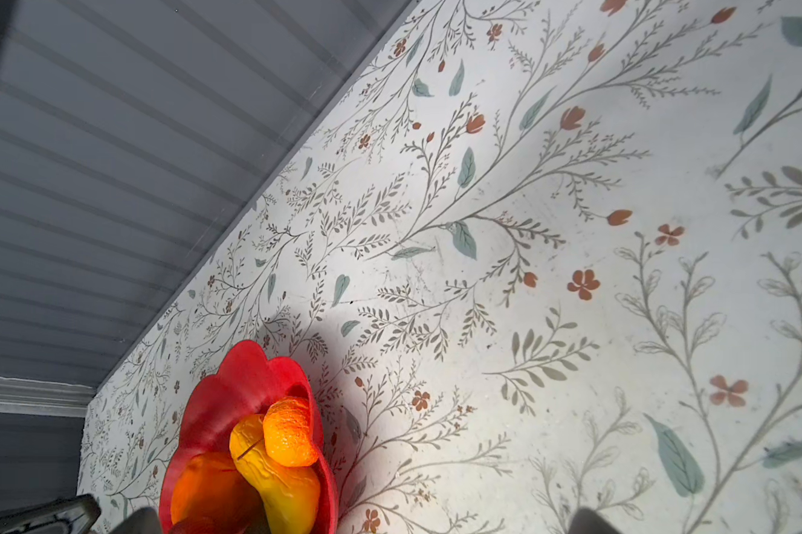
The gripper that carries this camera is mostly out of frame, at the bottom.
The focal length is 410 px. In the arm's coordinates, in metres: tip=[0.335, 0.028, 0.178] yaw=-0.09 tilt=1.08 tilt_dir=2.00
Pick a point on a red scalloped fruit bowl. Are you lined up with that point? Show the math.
Red scalloped fruit bowl: pixel (251, 380)
Spot straight below the gripper: (582, 506)
Error right in the picture ~ -0.269 m
Error up in the picture ~ 0.099 m
Picture right, in the arm's axes = (cos(yaw), sin(yaw)) = (cos(-0.09), sin(-0.09)) = (0.996, -0.090)
Picture up, in the arm's axes = (-sin(yaw), cos(yaw)) = (0.090, 0.996)
Move = error right * picture right + error up * picture up = -0.269 * (0.996, -0.090) + 0.099 * (0.090, 0.996) = (-0.259, 0.123) m
Goal = tip + move = (0.335, 0.028) + (-0.259, 0.123) = (0.076, 0.151) m
Length of the move = sqrt((-0.259)**2 + 0.123**2) = 0.287 m
Lined up (within 0.02 m)? 0.287 >= 0.02, so no
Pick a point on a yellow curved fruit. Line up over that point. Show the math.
Yellow curved fruit: pixel (287, 488)
Spot straight below the gripper: (582, 506)
Error right in the picture ~ -0.195 m
Error up in the picture ~ 0.009 m
Picture right, in the arm's axes = (cos(yaw), sin(yaw)) = (cos(-0.09), sin(-0.09)) = (0.996, -0.090)
Picture up, in the arm's axes = (-sin(yaw), cos(yaw)) = (0.090, 0.996)
Move = error right * picture right + error up * picture up = -0.195 * (0.996, -0.090) + 0.009 * (0.090, 0.996) = (-0.193, 0.027) m
Goal = tip + move = (0.335, 0.028) + (-0.193, 0.027) = (0.142, 0.055) m
Length of the move = sqrt((-0.193)**2 + 0.027**2) = 0.195 m
Already lined up (within 0.02 m)? 0.195 >= 0.02, so no
